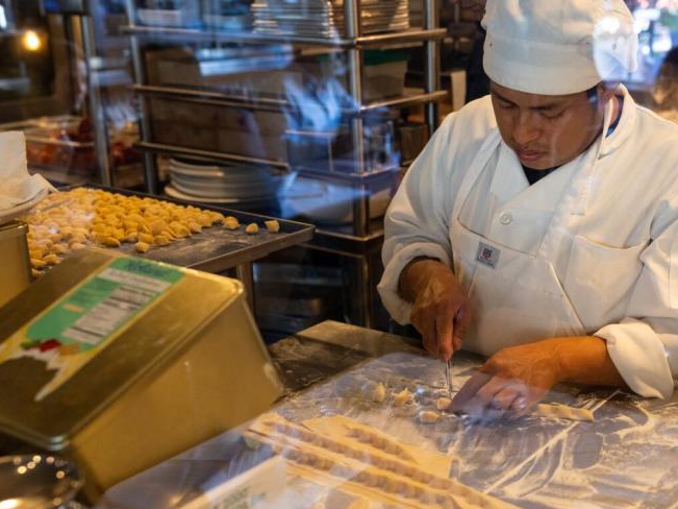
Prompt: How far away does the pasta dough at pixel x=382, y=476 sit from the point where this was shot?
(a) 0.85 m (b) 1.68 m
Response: (b)

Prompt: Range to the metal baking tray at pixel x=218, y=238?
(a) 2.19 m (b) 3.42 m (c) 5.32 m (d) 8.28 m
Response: (a)

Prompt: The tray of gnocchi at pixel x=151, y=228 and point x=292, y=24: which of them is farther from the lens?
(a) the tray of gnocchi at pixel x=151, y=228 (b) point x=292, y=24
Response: (b)

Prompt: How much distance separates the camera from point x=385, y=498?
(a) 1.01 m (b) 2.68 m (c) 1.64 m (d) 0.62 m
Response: (c)

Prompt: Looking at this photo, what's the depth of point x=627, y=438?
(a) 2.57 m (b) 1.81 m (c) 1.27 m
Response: (b)

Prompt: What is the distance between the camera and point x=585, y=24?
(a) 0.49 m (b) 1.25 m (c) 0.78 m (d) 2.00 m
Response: (d)

